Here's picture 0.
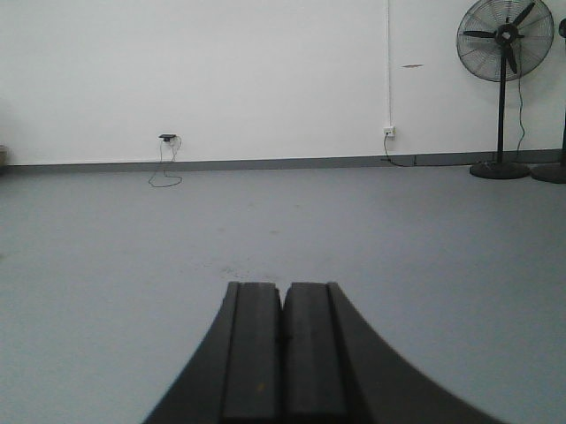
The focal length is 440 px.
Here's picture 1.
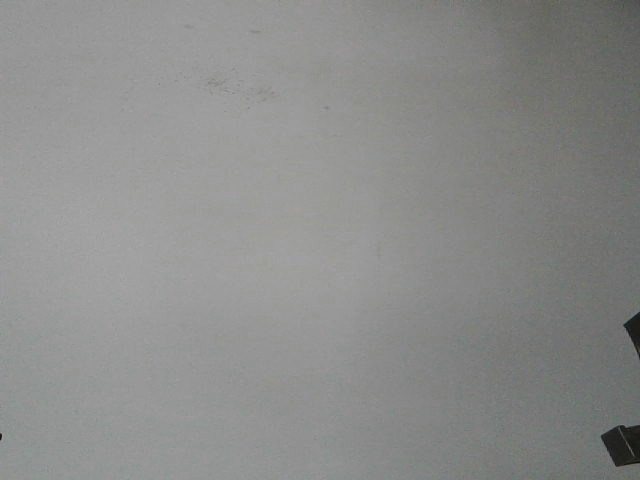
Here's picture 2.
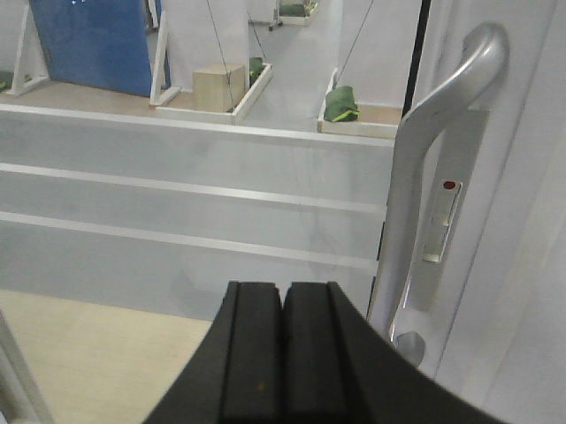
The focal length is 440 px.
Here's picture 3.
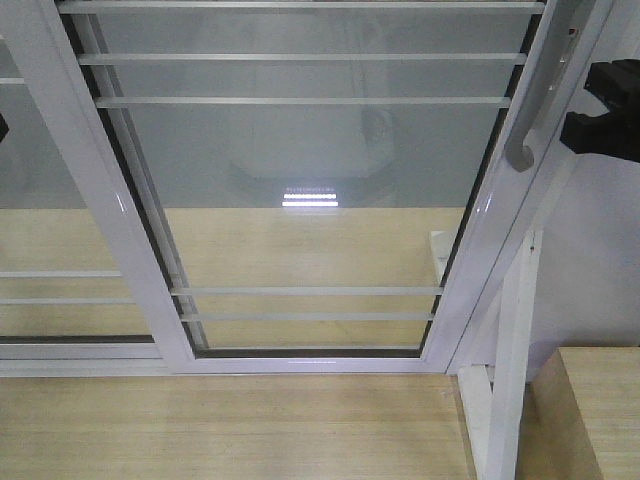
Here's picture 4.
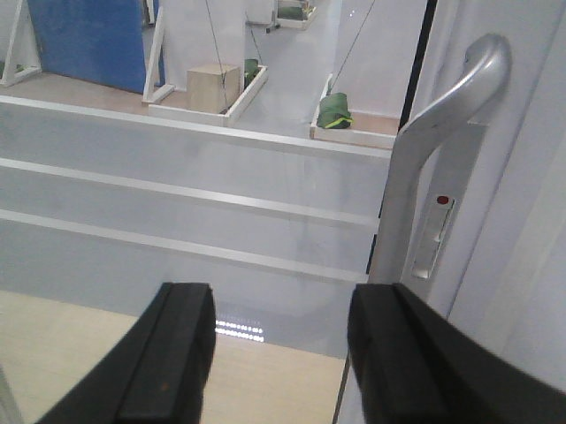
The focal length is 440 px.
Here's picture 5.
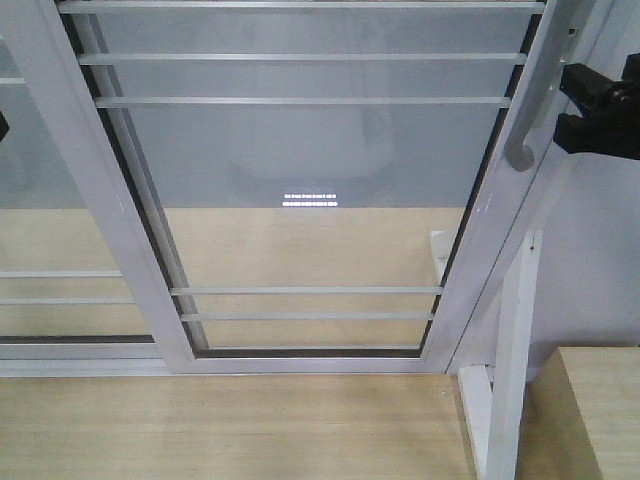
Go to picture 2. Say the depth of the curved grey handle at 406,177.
0.30 metres, roughly.
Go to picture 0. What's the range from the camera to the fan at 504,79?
About 3.04 metres.
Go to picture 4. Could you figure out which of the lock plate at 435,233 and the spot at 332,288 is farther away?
The spot at 332,288 lies farther out.
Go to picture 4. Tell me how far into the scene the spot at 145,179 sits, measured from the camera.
Around 0.42 metres.
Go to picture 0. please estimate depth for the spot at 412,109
I'd say 3.44 metres.
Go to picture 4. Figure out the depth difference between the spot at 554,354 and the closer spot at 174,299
by 0.29 metres
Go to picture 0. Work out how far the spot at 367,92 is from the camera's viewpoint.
Close to 3.49 metres.
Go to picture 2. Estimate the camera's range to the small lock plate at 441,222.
Somewhere near 0.36 metres.
